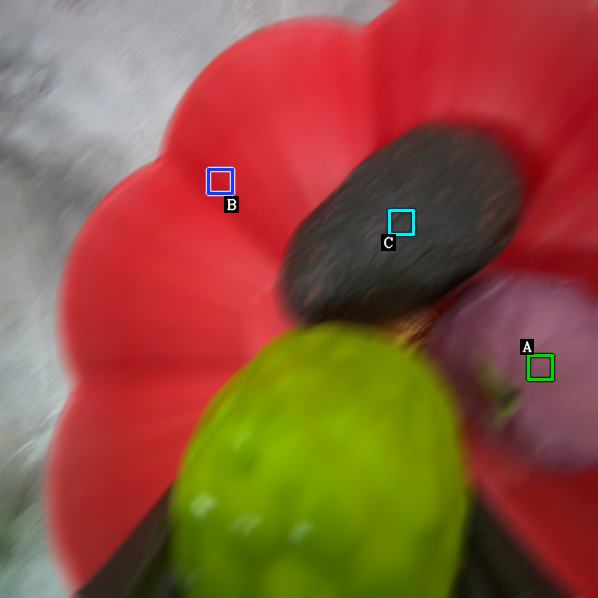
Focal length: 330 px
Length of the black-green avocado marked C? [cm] I'd say 8.6 centimetres.
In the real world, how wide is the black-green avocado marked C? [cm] I'd say 4.9 centimetres.
